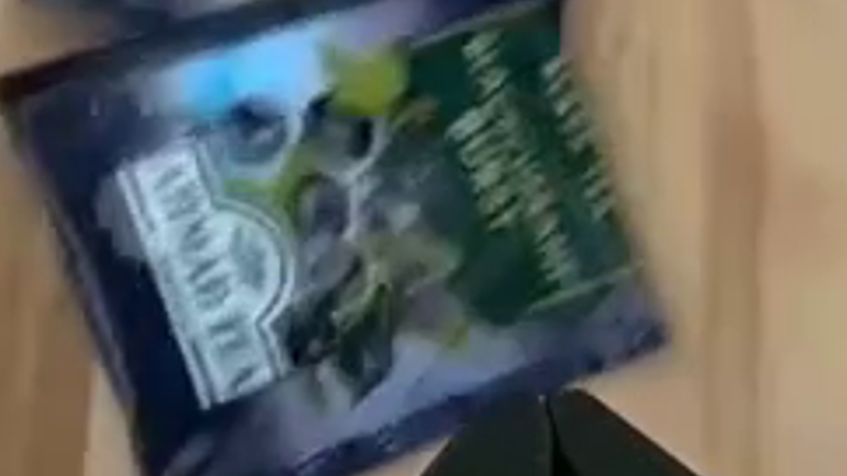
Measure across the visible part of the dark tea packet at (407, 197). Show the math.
Physical size ~ 7.8 cm
Edges: (90, 314), (589, 131)
Size in the image = sqrt((589 - 90)**2 + (314 - 131)**2) = 531 px
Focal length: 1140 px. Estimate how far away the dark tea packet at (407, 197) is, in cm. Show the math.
Distance from the camera = focal length * physical size / size in the image = 1140 * 7.8 / 531 = 16.7 cm
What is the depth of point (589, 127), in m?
0.175
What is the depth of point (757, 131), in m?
0.185
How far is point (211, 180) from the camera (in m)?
0.156
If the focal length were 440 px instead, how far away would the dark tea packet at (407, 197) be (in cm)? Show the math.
Distance from the camera = focal length * physical size / size in the image = 440 * 7.8 / 531 = 6.5 cm
